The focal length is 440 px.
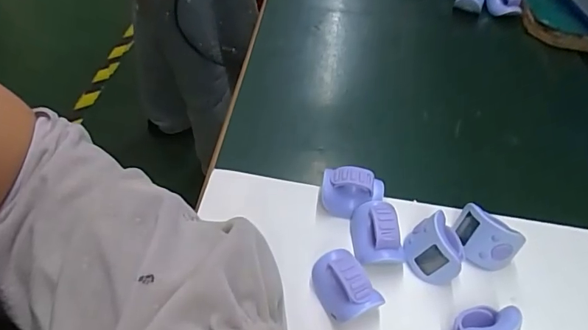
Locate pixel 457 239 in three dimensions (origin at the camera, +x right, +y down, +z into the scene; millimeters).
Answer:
(104, 48, 282)

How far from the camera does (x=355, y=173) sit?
0.29m

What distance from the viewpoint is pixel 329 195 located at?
29.3 centimetres

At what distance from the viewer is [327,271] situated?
25.3 centimetres

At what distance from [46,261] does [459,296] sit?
229mm

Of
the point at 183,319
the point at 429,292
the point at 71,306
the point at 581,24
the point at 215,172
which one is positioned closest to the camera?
the point at 183,319

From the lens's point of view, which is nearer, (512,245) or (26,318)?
(26,318)

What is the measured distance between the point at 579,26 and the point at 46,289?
521mm

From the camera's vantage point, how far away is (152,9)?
841 mm

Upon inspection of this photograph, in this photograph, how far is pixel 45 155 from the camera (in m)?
0.24

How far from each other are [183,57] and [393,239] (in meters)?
0.72

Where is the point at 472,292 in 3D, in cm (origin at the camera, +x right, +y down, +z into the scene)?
(11.0, 7.8, 27.3)

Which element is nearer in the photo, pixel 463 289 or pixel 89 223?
pixel 89 223

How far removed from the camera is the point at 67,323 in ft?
0.65

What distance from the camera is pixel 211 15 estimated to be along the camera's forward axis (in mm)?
792

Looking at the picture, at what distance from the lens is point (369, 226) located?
0.28 m

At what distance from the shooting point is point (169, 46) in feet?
2.95

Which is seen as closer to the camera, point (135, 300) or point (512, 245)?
point (135, 300)

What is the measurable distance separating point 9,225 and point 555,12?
0.53m

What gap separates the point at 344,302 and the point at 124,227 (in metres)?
0.12

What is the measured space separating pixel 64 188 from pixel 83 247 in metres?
0.04

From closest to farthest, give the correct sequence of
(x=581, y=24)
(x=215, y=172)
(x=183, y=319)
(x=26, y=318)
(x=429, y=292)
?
(x=183, y=319) → (x=26, y=318) → (x=429, y=292) → (x=215, y=172) → (x=581, y=24)

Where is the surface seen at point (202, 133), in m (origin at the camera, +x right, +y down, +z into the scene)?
(-0.220, -0.075, 1.061)
